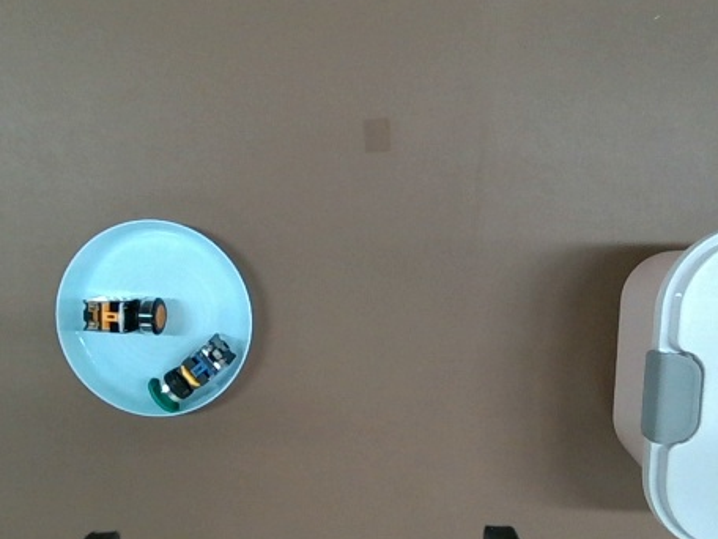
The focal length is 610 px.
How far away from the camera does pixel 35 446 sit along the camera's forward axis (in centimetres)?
58.9

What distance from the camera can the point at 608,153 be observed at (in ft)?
1.84

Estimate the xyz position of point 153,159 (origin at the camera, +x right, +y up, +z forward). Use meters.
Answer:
(-0.191, 0.101, 0.569)

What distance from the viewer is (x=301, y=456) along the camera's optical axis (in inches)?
23.02

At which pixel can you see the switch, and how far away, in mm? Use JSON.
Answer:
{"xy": [125, 314], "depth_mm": 540}

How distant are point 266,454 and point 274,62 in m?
0.37

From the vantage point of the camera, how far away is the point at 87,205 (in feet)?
1.88

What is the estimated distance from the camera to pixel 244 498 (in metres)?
0.59

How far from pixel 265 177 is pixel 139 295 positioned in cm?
16.5

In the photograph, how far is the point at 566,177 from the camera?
56.3 centimetres

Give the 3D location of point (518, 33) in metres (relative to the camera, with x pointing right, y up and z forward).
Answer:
(0.141, 0.208, 0.556)

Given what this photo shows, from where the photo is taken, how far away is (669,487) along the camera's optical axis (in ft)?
1.38

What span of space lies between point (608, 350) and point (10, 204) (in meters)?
0.58

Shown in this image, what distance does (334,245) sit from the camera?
0.57m

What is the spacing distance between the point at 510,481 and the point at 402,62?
40.6 centimetres

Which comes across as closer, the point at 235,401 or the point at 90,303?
the point at 90,303

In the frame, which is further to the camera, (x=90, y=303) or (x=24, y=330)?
(x=24, y=330)
